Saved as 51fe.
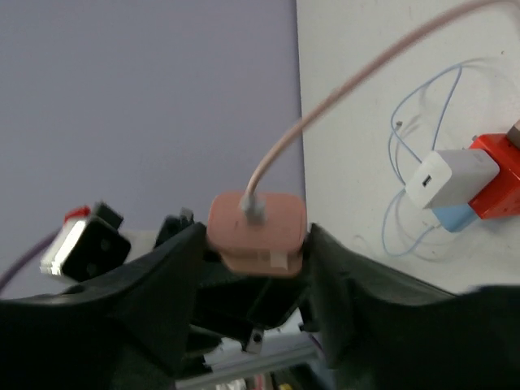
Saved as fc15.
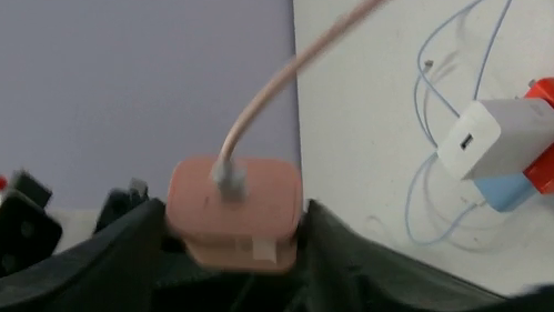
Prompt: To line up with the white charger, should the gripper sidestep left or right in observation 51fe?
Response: right

